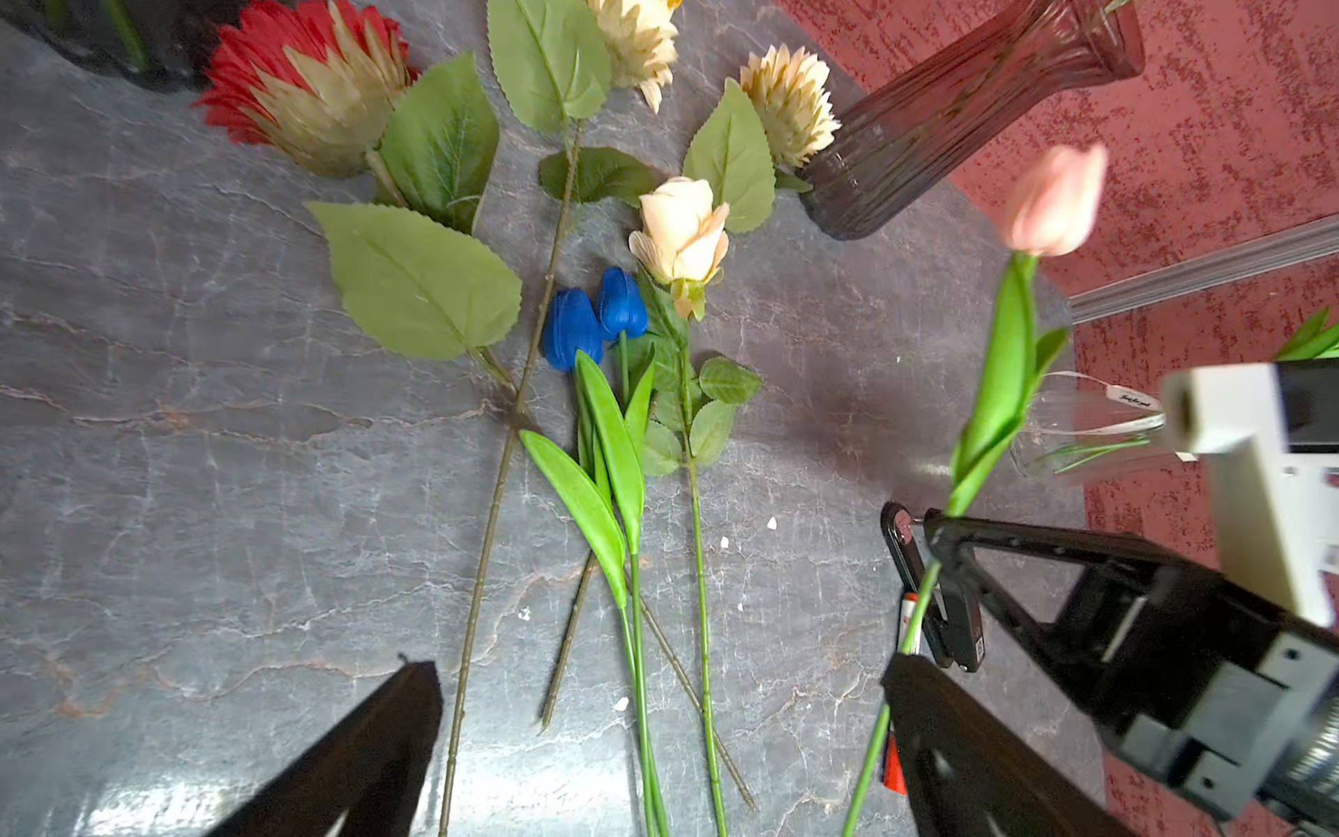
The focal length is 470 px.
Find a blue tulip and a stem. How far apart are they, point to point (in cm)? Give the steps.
Blue tulip: pixel (621, 298), depth ≈ 28.4 cm
Stem: pixel (574, 149), depth ≈ 30.7 cm
Gap across the image ≈ 10.2 cm
Depth gap = 30.7 - 28.4 = 2.3 cm
Distance = √(gap across the image² + depth gap²) = √(10.2² + 2.3²) = 10.5 cm
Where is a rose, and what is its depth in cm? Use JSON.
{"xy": [681, 245], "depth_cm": 29.7}
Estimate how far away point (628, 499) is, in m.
0.280
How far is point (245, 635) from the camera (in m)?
0.197
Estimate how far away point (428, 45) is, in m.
0.281
